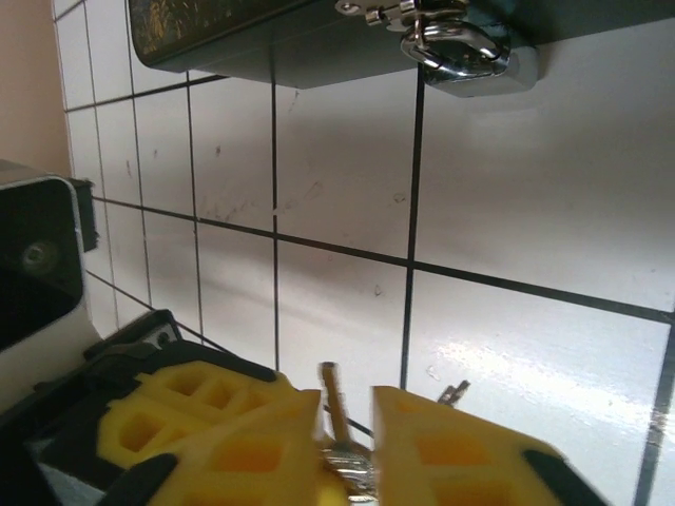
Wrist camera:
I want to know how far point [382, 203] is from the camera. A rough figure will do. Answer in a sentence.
Point [382, 203] has a depth from the camera of 20 centimetres.
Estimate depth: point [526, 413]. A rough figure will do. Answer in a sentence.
Relative to the camera, point [526, 413] sits at a depth of 17 centimetres.
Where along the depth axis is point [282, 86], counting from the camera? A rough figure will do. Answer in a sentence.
Judging by eye, point [282, 86] is 24 centimetres from the camera.
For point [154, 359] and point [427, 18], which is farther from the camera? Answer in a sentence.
Between point [154, 359] and point [427, 18], the more distant from the lens is point [154, 359].
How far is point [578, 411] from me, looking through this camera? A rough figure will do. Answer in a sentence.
The estimated depth of point [578, 411] from the camera is 15 centimetres.
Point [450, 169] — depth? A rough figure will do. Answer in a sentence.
Point [450, 169] is at a depth of 17 centimetres.
